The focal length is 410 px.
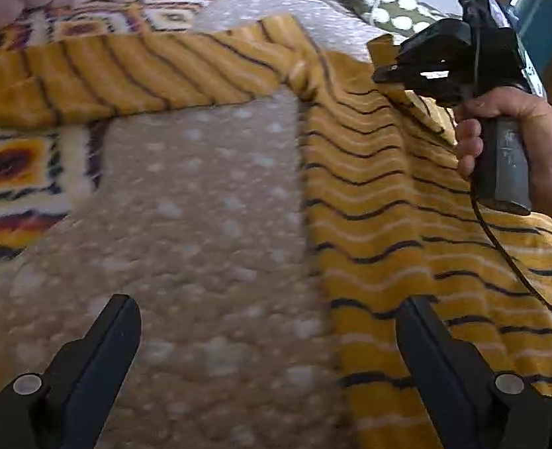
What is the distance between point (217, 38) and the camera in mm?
412

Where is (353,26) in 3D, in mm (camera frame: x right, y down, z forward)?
(156, -388, 727)

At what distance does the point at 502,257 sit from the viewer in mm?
303

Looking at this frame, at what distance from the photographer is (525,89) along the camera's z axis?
273 mm

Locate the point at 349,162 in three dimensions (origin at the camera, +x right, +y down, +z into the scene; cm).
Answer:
(6.2, -5.1, 33.4)

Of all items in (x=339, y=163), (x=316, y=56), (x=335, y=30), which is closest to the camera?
(x=339, y=163)

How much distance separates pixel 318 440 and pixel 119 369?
11.4cm

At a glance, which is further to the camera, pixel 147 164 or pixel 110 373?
pixel 147 164

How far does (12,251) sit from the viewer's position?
17.9cm

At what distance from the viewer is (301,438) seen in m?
0.167

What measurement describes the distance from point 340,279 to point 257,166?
115mm

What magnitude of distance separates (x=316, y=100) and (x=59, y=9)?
343 mm

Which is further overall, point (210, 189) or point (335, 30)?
point (335, 30)

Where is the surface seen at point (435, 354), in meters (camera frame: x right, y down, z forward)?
(0.037, 0.030, 0.086)

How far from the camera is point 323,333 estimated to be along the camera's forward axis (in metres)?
0.212

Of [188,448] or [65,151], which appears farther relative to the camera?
[65,151]

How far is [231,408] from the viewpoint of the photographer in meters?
0.168

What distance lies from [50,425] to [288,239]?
20.5cm

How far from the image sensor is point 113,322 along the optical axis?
9.4cm

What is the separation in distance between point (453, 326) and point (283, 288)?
4.32 inches

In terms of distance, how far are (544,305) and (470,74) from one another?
0.674 ft

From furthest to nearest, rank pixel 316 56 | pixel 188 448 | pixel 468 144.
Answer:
pixel 316 56 → pixel 468 144 → pixel 188 448

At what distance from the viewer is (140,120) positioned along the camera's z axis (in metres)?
0.296
